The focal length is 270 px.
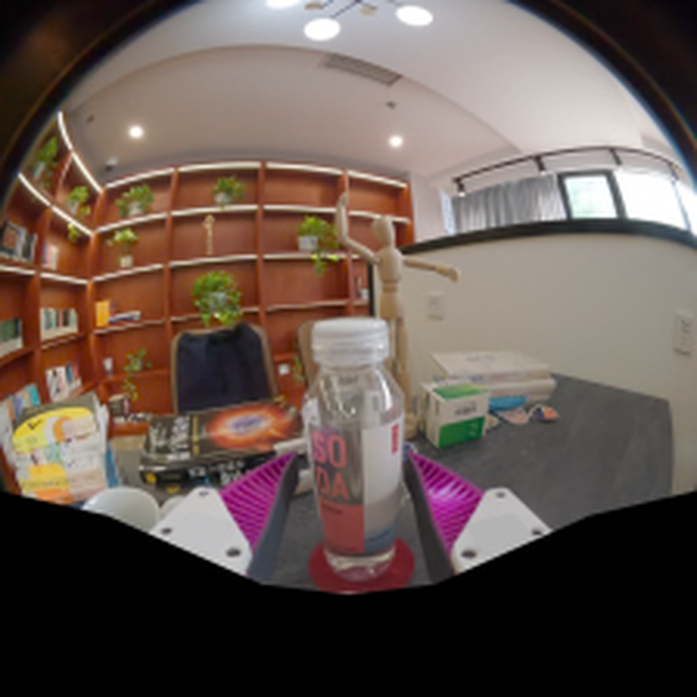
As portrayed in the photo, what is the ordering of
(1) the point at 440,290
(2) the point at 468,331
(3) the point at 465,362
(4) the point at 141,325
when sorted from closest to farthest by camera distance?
(3) the point at 465,362
(2) the point at 468,331
(1) the point at 440,290
(4) the point at 141,325

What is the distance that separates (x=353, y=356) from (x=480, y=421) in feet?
1.083

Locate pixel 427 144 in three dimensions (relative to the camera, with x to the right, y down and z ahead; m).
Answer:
(0.729, -1.900, 1.939)

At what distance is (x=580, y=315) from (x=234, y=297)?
7.023 ft

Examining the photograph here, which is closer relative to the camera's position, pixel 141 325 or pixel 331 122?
pixel 331 122

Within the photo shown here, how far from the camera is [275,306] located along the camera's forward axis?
2.248 m

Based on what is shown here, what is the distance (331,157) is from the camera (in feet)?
7.117

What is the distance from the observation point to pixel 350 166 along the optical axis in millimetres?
2399

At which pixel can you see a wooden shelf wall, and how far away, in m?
(219, 250), 2.046 m

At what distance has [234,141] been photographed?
1617 mm

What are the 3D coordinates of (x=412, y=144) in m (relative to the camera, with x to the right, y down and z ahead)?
(0.580, -1.893, 1.964)

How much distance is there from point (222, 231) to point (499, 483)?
2483 mm

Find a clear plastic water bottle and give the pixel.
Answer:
[356, 437]

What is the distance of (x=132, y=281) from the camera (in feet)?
5.790

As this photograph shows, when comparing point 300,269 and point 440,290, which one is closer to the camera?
point 440,290

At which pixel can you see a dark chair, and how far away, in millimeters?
(219, 368), 839 millimeters

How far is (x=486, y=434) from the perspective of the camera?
1.228ft

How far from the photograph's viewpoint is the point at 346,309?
2.583 metres

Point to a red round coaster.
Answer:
(350, 589)

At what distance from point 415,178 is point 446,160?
0.489 meters

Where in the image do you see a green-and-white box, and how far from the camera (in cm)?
(462,409), 34.6 cm

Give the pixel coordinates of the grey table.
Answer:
[577,452]

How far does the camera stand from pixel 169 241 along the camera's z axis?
1.758 metres
